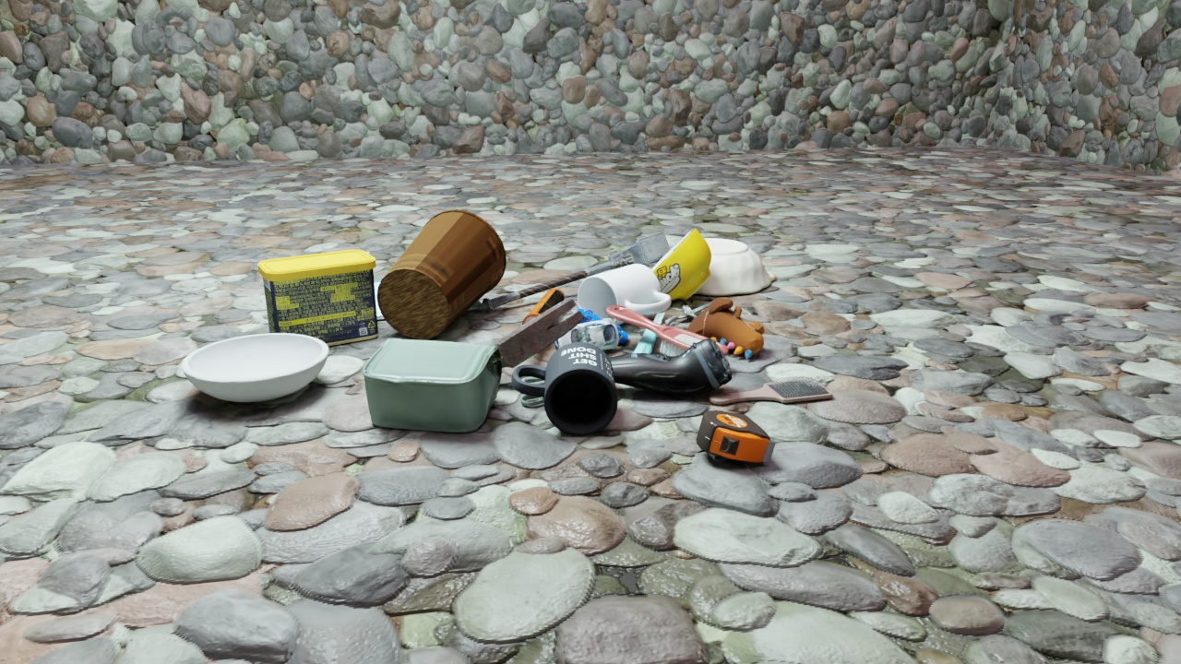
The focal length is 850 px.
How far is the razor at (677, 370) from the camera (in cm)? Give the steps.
Opposite edges: (616, 382), (728, 361)
True size parallel to the image plane: about 12.4 cm
Size in pixels = sqrt((728 - 616)^2 + (382 - 361)^2) = 114 px
Depth = focal length * true size / size in pixels = 850 * 12.4 / 114 = 92.5 cm
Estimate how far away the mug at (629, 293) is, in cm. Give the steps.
Opposite edges: (575, 302), (671, 298)
True size parallel to the image plane: about 12.9 cm
Size in pixels = sqrt((671 - 575)^2 + (302 - 298)^2) = 96 px
Depth = focal length * true size / size in pixels = 850 * 12.9 / 96 = 114.2 cm
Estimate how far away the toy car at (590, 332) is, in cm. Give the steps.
Opposite edges: (555, 342), (622, 331)
True size parallel to the image plane: about 8.3 cm
Size in pixels = sqrt((622 - 555)^2 + (342 - 331)^2) = 68 px
Depth = focal length * true size / size in pixels = 850 * 8.3 / 68 = 103.8 cm
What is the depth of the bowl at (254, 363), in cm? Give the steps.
Opposite edges: (183, 374), (329, 354)
True size parallel to the image plane: about 16.0 cm
Size in pixels = sqrt((329 - 183)^2 + (374 - 354)^2) = 147 px
Depth = focal length * true size / size in pixels = 850 * 16.0 / 147 = 92.5 cm
